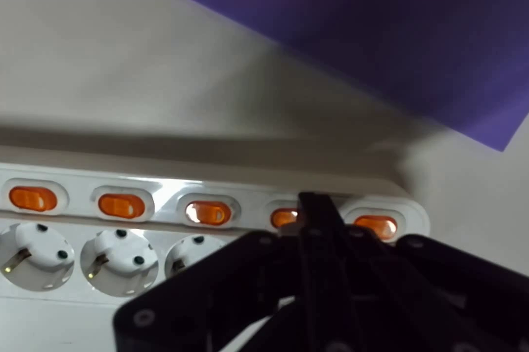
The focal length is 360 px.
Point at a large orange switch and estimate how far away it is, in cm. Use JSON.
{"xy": [32, 198], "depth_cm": 17.1}
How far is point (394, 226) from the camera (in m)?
0.183
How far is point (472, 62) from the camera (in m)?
0.191
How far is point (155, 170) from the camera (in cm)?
17.8
